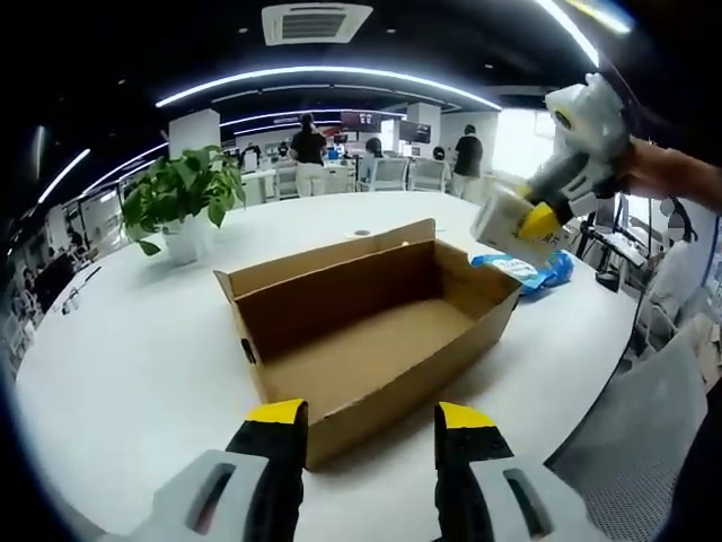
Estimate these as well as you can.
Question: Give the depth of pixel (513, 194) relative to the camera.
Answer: 18.9 centimetres

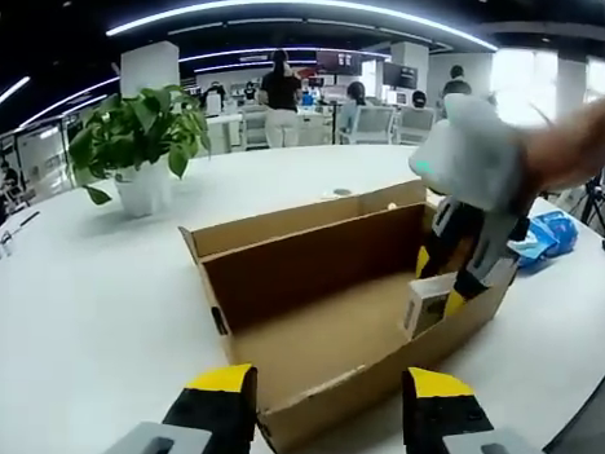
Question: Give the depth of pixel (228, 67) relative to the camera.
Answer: 537.4 centimetres

